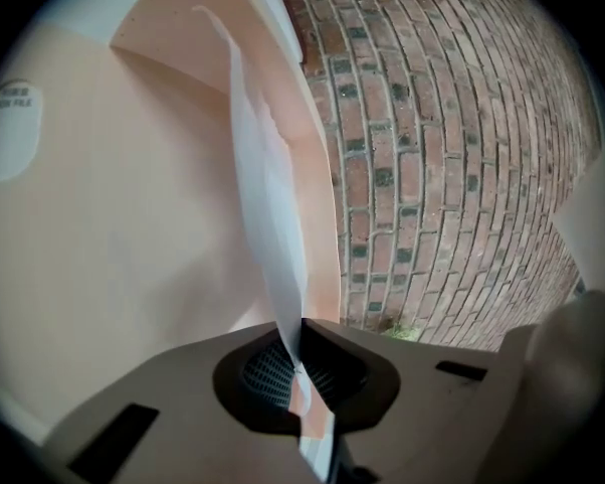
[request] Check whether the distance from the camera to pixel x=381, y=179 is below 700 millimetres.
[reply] yes
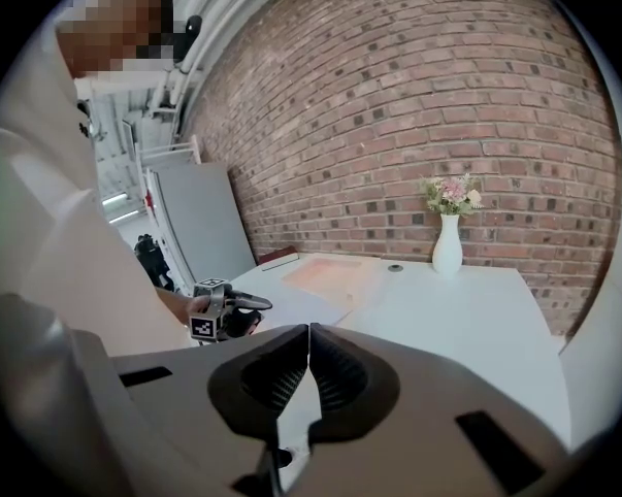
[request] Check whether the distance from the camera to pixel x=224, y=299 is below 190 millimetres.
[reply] no
